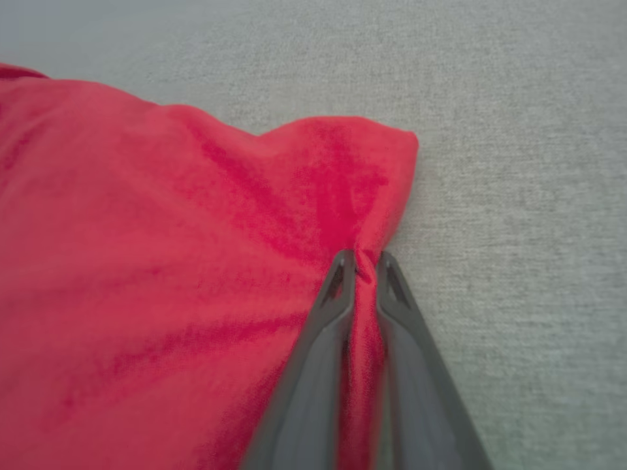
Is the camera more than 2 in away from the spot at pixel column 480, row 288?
Yes.
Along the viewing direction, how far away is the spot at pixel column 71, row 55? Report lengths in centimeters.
That's 25.6 cm.
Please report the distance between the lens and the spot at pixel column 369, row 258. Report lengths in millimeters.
It's 95 mm away.
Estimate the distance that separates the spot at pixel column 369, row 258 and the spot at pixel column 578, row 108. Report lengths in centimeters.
Around 10.9 cm, point to point.
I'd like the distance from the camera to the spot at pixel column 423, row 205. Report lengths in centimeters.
Roughly 10.8 cm from the viewpoint.
